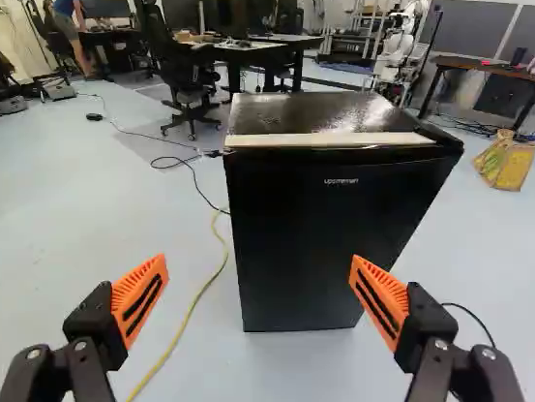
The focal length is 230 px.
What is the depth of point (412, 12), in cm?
219.6
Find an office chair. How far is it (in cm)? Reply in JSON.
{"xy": [188, 62], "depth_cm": 183.5}
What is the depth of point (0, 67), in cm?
314.5
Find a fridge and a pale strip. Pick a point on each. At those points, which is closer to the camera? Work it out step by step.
Fridge: pixel (327, 232), depth ≈ 56.8 cm
Pale strip: pixel (327, 139), depth ≈ 46.9 cm
Comparison: 46.9 < 56.8
Closer to the camera: pale strip
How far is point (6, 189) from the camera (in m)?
1.750
